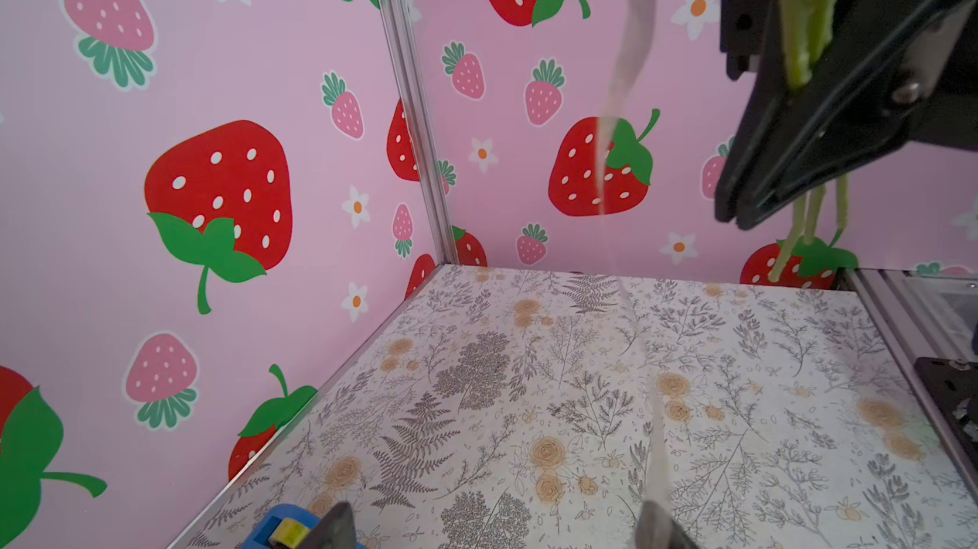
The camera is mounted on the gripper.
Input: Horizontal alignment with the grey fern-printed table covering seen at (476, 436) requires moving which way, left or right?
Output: left
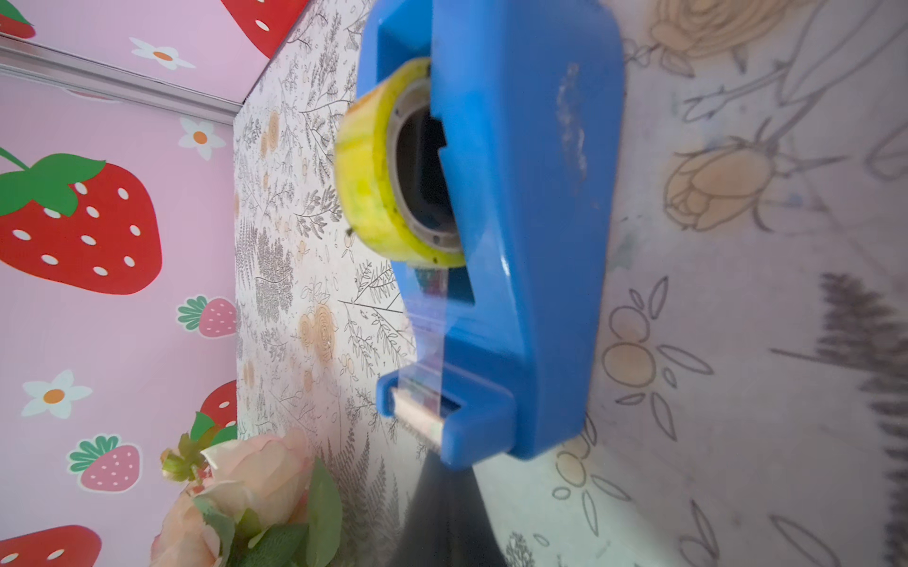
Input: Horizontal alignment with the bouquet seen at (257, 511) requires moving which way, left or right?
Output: left
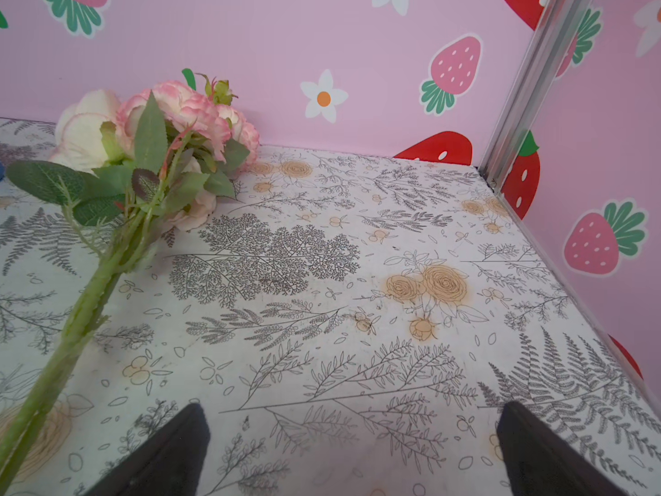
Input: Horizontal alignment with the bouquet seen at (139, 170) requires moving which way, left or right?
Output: left
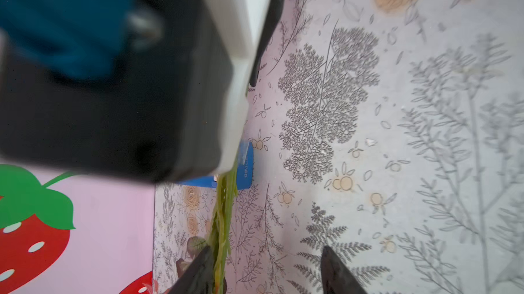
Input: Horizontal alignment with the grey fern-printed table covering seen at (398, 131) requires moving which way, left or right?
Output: right
